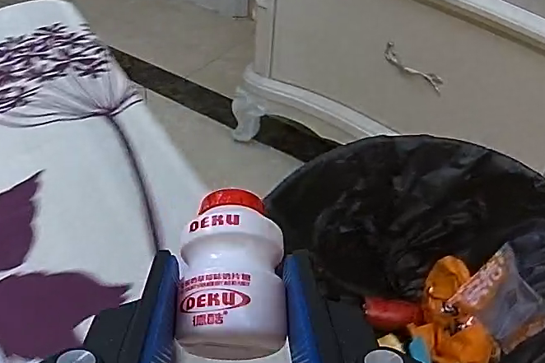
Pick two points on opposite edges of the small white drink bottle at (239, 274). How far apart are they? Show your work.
True span ~ 2.2 cm
Endpoints: (180, 274), (278, 274)
Span in pixels = 278 - 180 = 98 px
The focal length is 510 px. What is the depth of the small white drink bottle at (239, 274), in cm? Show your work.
Distance = focal length * true span / span in pixels = 510 * 2.2 / 98 = 11.4 cm
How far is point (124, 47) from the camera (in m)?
1.575
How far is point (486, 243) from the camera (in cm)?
37.6
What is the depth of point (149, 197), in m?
0.224
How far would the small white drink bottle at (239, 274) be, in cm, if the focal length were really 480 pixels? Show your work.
Distance = focal length * true span / span in pixels = 480 * 2.2 / 98 = 10.8 cm
